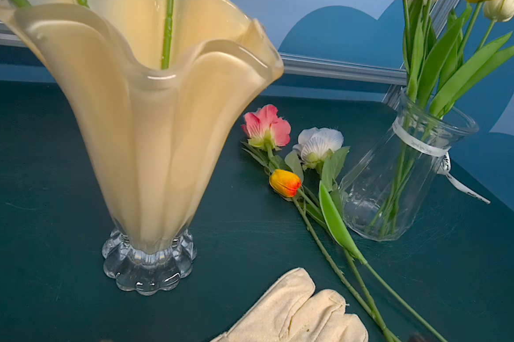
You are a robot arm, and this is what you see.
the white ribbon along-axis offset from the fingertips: 25.6 cm
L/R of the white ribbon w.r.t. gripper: Right
